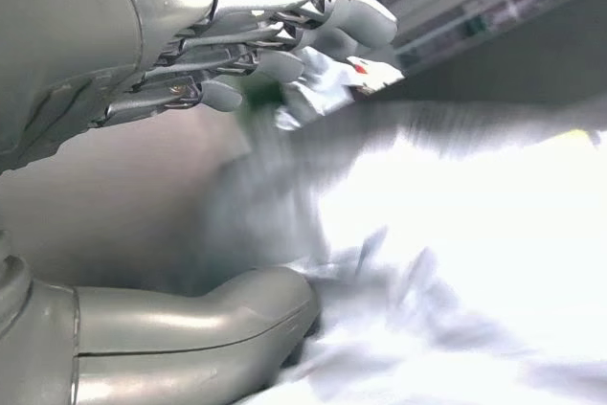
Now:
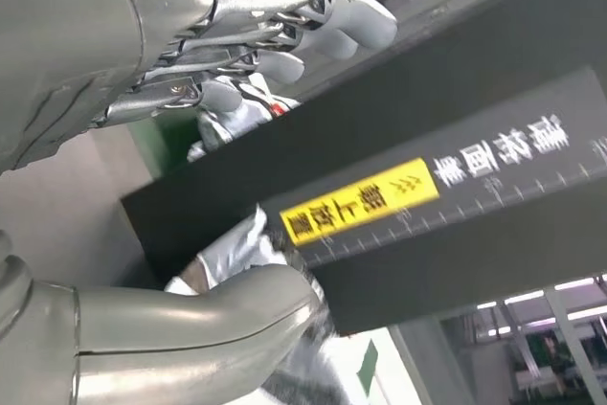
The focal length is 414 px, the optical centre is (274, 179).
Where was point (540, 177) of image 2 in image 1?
out of view
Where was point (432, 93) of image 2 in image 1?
[602, 51]
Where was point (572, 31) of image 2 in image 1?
out of view
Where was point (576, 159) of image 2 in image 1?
out of view
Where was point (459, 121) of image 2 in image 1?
out of view
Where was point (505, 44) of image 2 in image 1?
out of view
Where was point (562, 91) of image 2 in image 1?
out of view
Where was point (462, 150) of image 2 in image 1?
out of view
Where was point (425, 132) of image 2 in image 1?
[587, 98]
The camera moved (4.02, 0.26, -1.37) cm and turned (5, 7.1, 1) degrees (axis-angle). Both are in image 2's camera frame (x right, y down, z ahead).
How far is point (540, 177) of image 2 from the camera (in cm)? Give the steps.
Match in image 1: out of view, so can't triangulate
Depth ≈ 21.2 cm
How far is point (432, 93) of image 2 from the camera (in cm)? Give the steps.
Match in image 1: (602, 51)
Lens distortion: small
Without the rotation = (602, 51) rotated by (-5, -7.1, -1) degrees = (518, 94)
Parallax in x = 518 − 432 = 86 px
Pixels from centre = 518 − 274 = 244 px
Depth = (focal length × move right − pixels from centre × move ahead) ÷ parallax = (414 × 4.02 − 244 × (-1.37)) ÷ 86 = (1664.28 − (-334.28)) ÷ 86 = 1998.56 ÷ 86 = 23.2 cm
